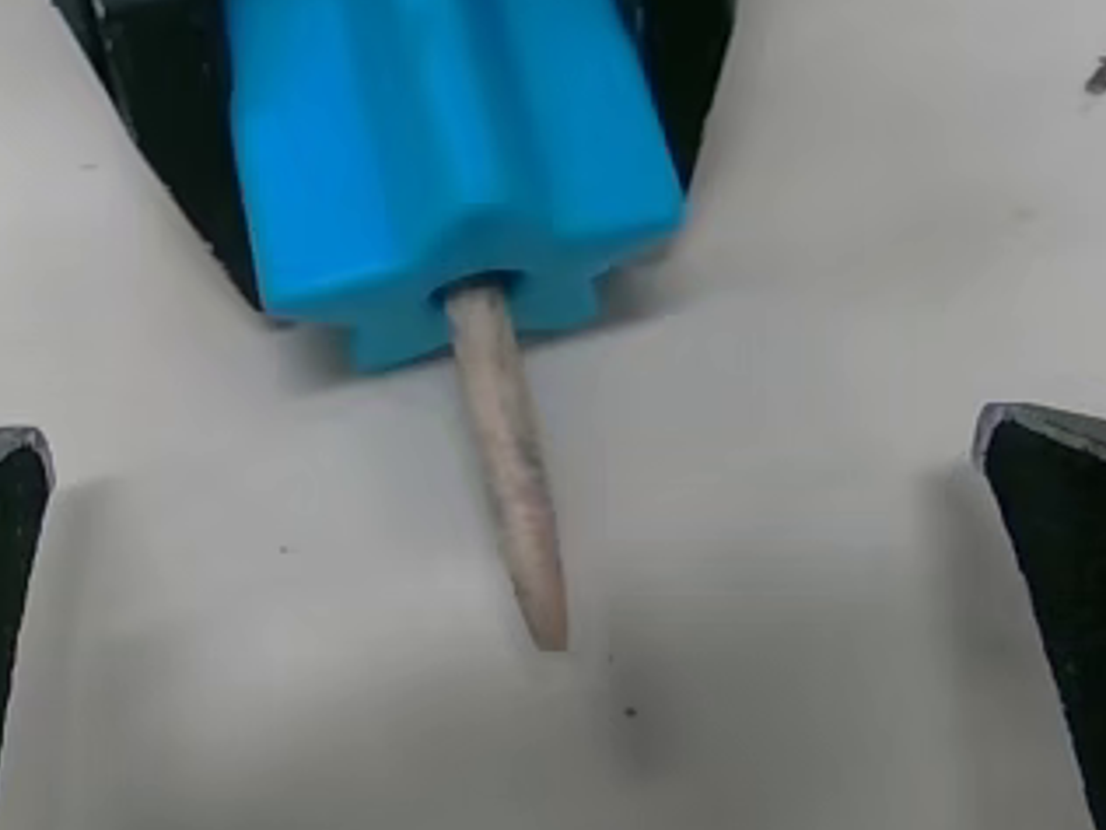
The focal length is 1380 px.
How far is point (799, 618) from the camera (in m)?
0.107
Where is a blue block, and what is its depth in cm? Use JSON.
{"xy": [442, 117], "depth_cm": 9.5}
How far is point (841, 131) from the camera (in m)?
0.119
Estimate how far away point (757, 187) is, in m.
0.118
